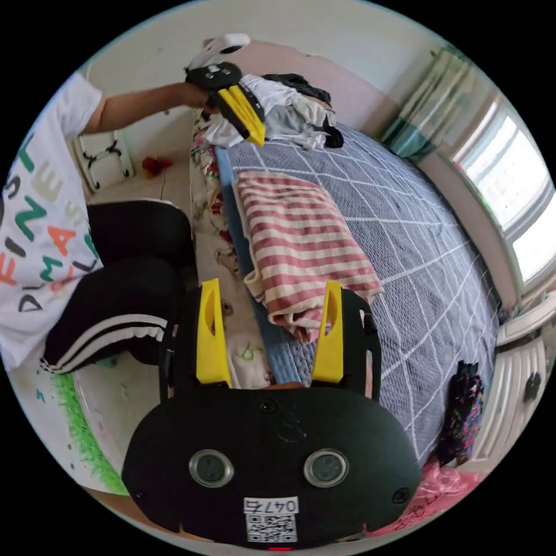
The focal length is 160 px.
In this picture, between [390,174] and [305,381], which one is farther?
[390,174]

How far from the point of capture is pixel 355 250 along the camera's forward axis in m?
0.257

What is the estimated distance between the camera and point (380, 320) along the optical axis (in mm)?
273

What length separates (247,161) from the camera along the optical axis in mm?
347

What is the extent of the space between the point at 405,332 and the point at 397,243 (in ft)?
0.856

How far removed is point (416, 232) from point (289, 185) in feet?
1.794

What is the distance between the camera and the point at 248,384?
7.65 inches

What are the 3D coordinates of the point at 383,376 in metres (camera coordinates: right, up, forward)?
(0.193, -0.180, 0.236)

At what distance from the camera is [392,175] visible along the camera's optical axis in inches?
25.79

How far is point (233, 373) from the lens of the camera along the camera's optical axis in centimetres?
19.7

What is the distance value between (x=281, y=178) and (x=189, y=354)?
317 millimetres

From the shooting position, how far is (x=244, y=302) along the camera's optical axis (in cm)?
23.5

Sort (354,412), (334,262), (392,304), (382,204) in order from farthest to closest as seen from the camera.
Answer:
(382,204), (392,304), (334,262), (354,412)

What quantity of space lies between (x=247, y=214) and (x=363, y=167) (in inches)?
25.29

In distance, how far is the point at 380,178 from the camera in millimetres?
561

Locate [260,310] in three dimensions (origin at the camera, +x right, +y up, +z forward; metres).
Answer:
(-0.028, -0.044, 0.232)

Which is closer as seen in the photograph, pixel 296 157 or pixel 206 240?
pixel 206 240

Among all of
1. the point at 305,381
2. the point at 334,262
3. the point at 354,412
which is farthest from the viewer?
the point at 334,262

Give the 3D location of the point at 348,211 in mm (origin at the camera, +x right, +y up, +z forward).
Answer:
(178, 179, 379)

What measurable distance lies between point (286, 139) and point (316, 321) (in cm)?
61.5

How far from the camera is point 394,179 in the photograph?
2.071 ft

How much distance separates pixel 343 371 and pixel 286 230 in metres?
0.209

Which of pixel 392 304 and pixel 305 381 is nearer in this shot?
pixel 305 381
